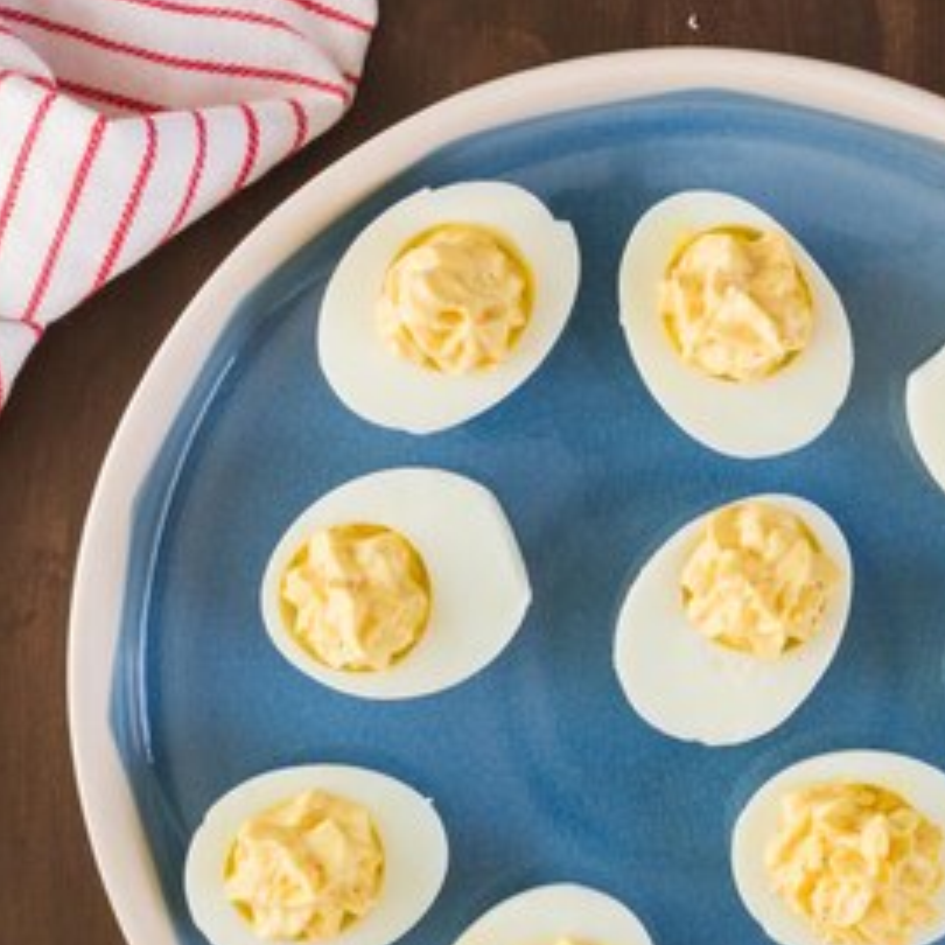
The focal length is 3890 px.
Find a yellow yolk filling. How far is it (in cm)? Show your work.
Pixel: (855, 862)
Endpoints: (782, 806), (932, 918)
Span in the image = sqrt((932 - 782)^2 + (918 - 806)^2) = 187 px
Physical span: about 3.6 cm
Distance from the camera = focal length * physical span / span in the image = 3890 * 3.6 / 187 = 74.9 cm
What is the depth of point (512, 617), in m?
0.752
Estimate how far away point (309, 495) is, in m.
0.761
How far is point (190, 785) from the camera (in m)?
0.760
